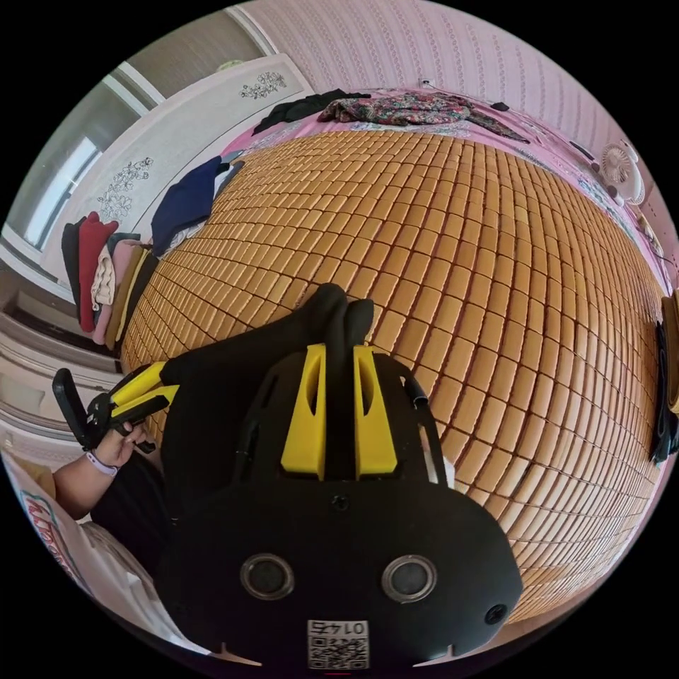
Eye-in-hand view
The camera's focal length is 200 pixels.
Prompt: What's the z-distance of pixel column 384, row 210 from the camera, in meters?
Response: Roughly 0.215 meters.

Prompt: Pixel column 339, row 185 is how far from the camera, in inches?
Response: Depth: 9.8 inches.

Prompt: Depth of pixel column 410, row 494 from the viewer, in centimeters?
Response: 4.4 centimeters.

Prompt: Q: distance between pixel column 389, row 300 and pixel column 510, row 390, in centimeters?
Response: I'd say 14.0 centimeters.

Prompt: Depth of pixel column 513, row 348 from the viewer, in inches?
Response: 5.5 inches or so.

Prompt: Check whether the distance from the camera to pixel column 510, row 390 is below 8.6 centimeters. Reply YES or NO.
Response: NO

